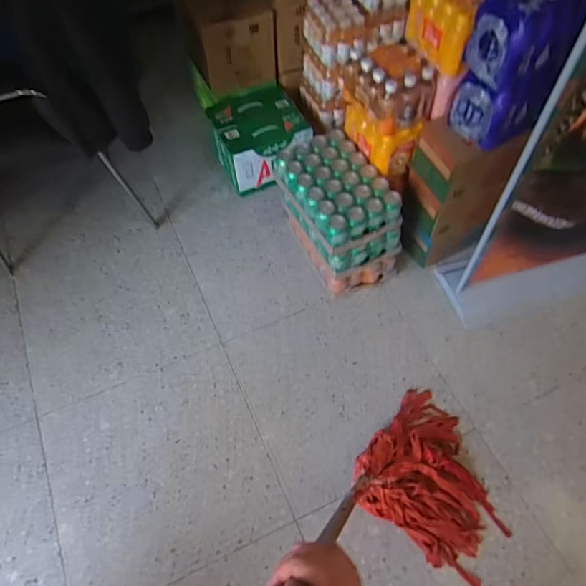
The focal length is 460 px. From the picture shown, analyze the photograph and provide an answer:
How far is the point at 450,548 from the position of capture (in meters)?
1.252

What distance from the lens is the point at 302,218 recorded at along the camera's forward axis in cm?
164.4

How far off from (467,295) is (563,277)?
37.2 cm

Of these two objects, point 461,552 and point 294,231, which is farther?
point 294,231

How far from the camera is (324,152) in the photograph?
1.639 meters

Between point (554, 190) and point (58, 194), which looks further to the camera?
point (58, 194)

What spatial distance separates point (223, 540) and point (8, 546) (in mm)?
609

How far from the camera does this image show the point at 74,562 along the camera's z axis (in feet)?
4.217

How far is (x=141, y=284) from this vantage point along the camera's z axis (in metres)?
1.802

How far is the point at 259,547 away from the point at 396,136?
4.268ft

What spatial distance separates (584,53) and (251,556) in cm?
144.7

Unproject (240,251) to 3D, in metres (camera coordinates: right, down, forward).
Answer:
(-0.208, -0.163, 1.870)

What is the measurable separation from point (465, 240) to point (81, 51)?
1.341 meters

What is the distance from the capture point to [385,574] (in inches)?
48.55

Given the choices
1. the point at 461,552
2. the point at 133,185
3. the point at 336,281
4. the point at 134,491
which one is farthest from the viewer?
the point at 133,185

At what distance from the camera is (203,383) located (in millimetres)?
1552

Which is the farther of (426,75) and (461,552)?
(426,75)

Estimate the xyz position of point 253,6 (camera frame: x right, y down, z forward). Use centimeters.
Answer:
(-14.8, -109.9, 183.5)

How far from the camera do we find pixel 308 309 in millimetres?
1697

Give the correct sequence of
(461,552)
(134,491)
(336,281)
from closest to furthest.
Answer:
(461,552) → (134,491) → (336,281)

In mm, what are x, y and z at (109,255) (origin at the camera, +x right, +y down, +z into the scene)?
(-723, -147, 1872)

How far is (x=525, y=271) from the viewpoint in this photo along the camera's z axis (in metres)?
1.685

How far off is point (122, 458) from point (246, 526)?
44.0 centimetres
